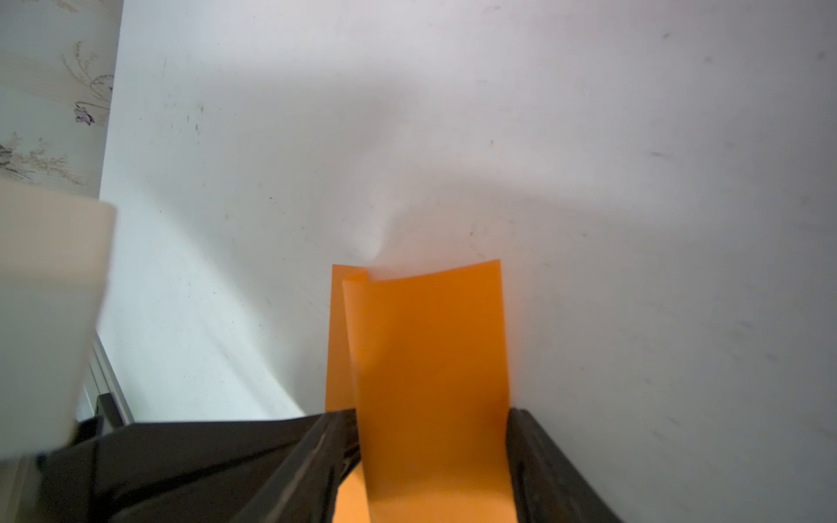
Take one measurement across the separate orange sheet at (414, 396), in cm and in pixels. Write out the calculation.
Actual span ~ 5.0 cm
Opposite edges: (354, 400), (508, 390)
Span in pixels = sqrt((508 - 354)**2 + (400 - 390)**2) = 154 px
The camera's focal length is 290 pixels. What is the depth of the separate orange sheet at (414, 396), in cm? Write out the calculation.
Distance from the camera = focal length * actual span / span in pixels = 290 * 5.0 / 154 = 9.4 cm
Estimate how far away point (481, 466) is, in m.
0.088
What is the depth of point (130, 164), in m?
0.306
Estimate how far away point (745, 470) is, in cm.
6.5
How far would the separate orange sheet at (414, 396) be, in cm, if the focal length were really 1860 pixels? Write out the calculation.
Distance from the camera = focal length * actual span / span in pixels = 1860 * 5.0 / 154 = 60.4 cm
